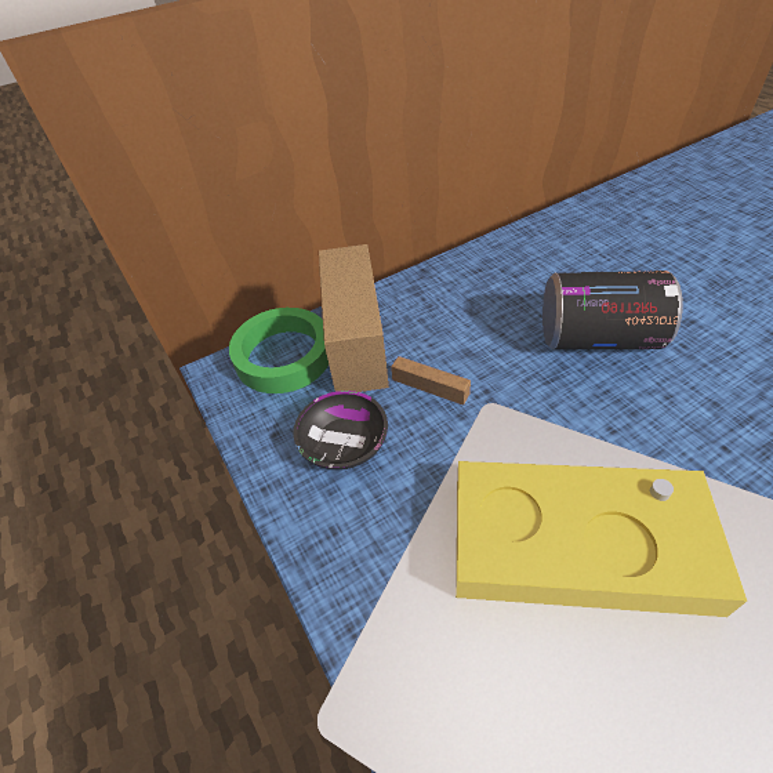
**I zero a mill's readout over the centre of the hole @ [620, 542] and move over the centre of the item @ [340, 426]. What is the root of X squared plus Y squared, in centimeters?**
23.5 cm

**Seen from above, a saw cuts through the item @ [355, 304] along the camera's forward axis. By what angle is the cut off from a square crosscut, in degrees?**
83°

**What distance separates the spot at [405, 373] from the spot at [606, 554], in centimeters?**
23.2 cm

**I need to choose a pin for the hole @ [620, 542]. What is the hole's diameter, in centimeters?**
4.8 cm

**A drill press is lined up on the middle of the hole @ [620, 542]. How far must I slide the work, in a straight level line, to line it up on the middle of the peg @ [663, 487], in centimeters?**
5.4 cm

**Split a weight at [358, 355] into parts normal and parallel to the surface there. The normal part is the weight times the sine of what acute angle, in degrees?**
0°

